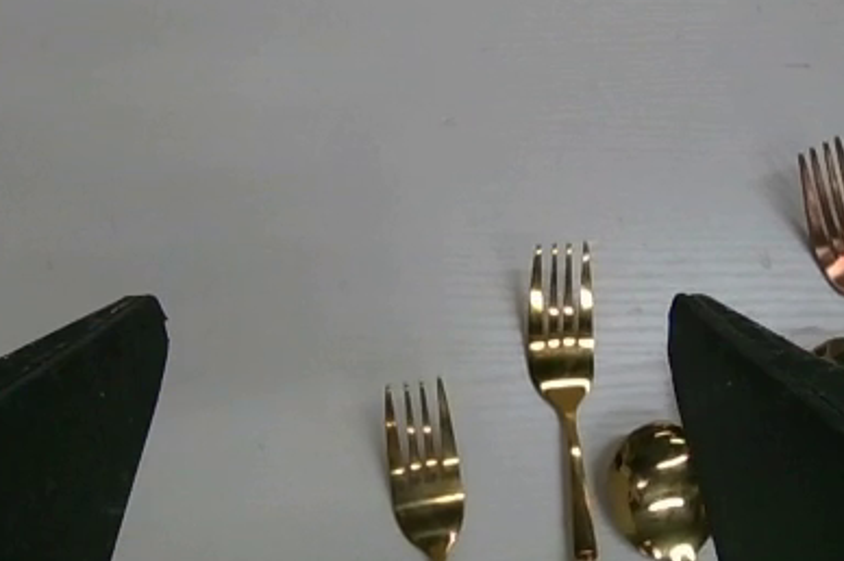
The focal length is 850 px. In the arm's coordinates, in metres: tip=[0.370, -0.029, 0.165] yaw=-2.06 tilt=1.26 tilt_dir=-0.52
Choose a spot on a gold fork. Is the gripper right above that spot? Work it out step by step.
Gold fork: pixel (425, 492)
Going straight down, the gripper lands at: (388, 426)
Gap right in the picture: about 0.013 m
Gap up in the picture: about -0.020 m
Picture right, in the arm's axes = (cos(yaw), sin(yaw)) = (cos(-2.06), sin(-2.06)) = (-0.470, -0.883)
Picture up, in the arm's axes = (-sin(yaw), cos(yaw)) = (0.883, -0.470)
Move = gap right * picture right + gap up * picture up = 0.013 * (-0.470, -0.883) + (-0.020) * (0.883, -0.470) = (-0.024, -0.002) m
Target = tip + move = (0.370, -0.029) + (-0.024, -0.002) = (0.346, -0.031) m
Distance to move = sqrt((-0.024)^2 + (-0.002)^2) = 0.024 m
Lined up (within 0.02 m)? 0.024 >= 0.02, so no
